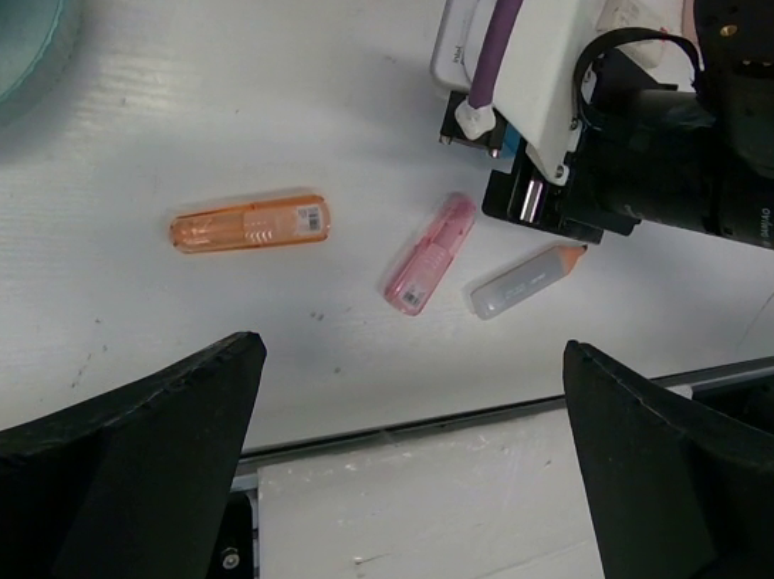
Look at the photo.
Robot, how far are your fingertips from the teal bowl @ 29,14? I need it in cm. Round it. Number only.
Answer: 22
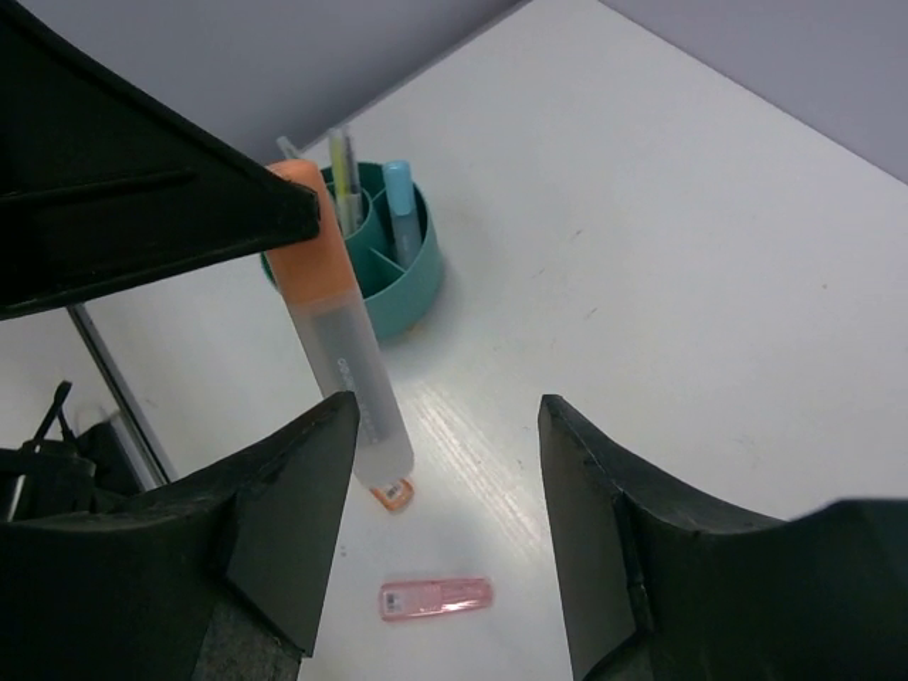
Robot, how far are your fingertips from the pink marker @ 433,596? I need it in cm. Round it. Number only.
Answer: 32
